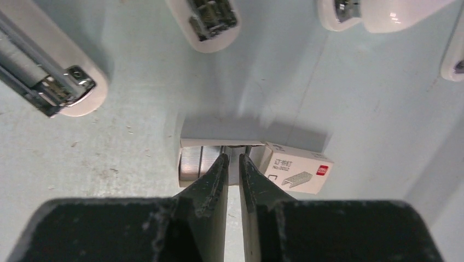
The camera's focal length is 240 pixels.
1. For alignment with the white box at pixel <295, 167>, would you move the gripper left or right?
right
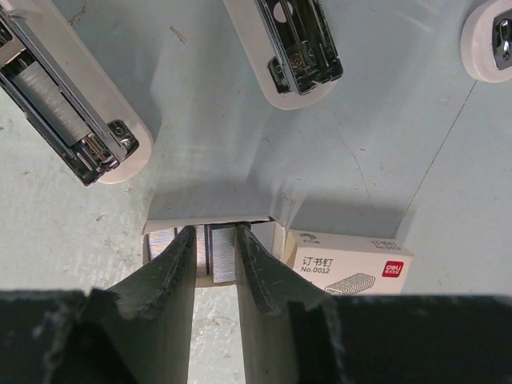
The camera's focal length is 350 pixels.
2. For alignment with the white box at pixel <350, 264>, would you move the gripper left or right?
right
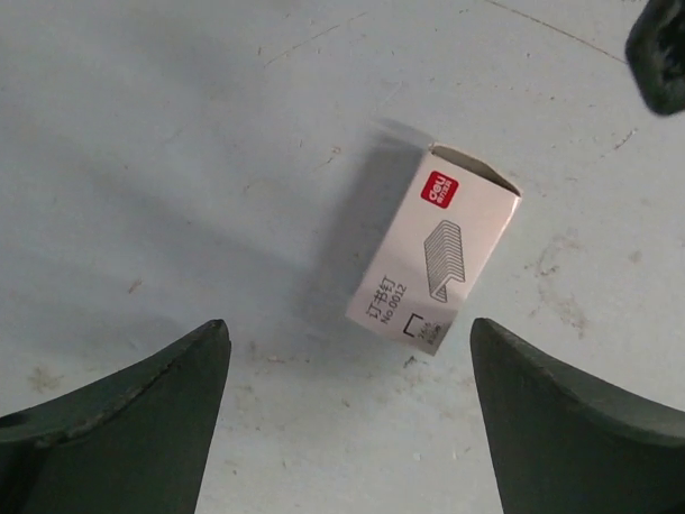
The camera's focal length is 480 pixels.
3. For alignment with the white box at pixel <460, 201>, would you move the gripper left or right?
right
